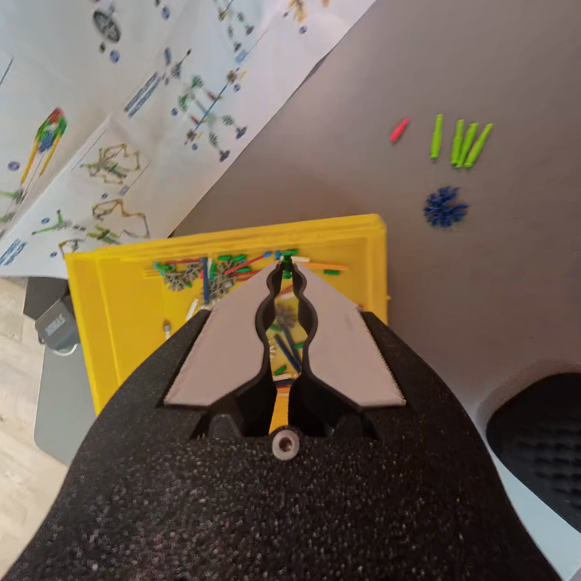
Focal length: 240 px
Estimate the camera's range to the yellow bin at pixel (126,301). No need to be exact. about 28 centimeters
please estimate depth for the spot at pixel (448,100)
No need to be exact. about 23 centimeters
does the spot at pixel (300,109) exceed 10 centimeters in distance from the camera yes
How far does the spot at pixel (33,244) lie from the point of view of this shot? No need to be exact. about 24 centimeters
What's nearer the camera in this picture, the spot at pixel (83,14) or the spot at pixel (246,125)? the spot at pixel (83,14)
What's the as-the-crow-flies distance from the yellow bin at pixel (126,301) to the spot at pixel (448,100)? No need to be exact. about 39 centimeters
